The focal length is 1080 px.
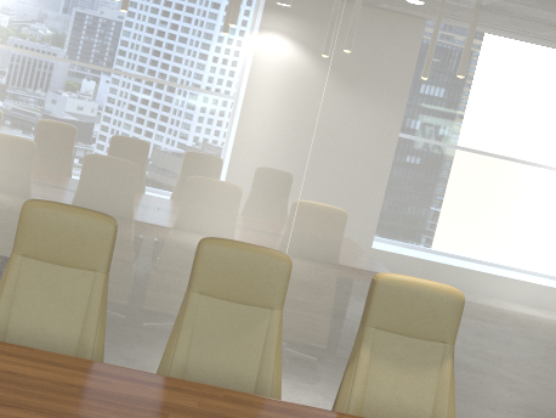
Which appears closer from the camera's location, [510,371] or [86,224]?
[86,224]

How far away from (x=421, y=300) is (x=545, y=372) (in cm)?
223

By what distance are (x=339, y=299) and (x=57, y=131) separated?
198 centimetres

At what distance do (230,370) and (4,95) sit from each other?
8.31ft

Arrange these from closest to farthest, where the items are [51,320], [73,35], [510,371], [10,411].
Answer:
[10,411]
[51,320]
[73,35]
[510,371]

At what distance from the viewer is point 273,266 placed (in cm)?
476

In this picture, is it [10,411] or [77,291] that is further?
[77,291]

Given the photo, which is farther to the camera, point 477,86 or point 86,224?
point 477,86

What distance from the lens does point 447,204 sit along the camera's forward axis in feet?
21.7

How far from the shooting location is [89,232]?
15.3 ft

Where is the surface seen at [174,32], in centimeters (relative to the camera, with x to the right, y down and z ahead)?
(-61, -104, 635)

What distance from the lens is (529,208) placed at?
668 centimetres

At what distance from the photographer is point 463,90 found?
6555mm

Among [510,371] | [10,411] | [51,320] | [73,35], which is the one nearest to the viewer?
[10,411]

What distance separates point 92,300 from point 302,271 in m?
2.15

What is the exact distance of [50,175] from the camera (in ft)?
20.9

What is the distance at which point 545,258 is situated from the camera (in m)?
6.72

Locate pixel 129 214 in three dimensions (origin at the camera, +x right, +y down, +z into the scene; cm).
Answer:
(-90, 3, 644)

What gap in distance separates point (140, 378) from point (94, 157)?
2.55 metres

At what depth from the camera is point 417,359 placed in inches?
193

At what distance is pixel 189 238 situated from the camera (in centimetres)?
649

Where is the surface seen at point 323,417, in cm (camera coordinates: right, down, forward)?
(17, 80, 416)

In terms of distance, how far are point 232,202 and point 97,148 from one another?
0.87 m
